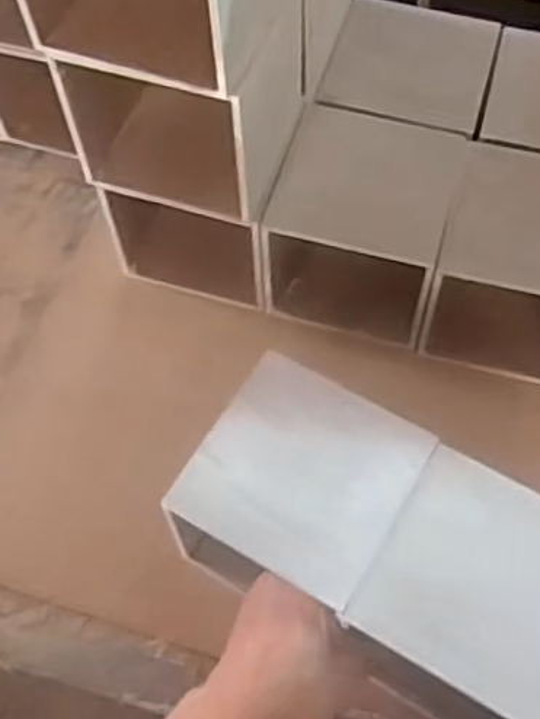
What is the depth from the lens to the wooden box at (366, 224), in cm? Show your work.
Edge pixels: (384, 119), (325, 327)
Physical size parallel to the image plane: about 15.2 cm
Size in the image = sqrt((384 - 325)^2 + (327 - 119)^2) = 216 px
Focal length: about 860 px
Depth = focal length * physical size / size in the image = 860 * 15.2 / 216 = 60.5 cm
